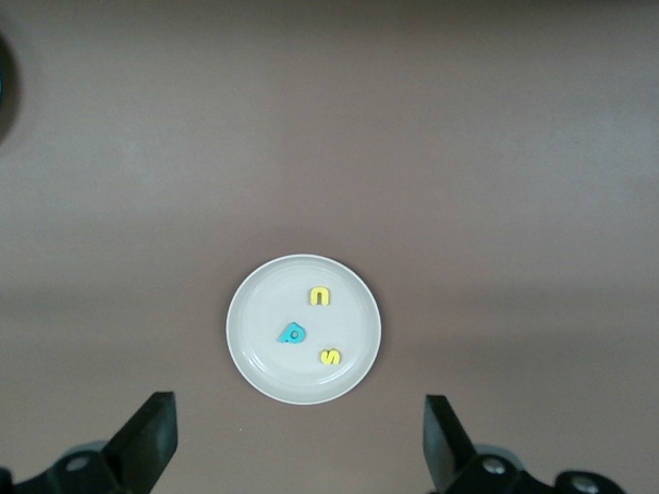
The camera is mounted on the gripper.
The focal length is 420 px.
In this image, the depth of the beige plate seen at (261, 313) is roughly 555 millimeters.
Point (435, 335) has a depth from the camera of 558 millimeters.
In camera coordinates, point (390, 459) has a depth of 575 millimeters.
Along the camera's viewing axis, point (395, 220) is 547 millimeters out.
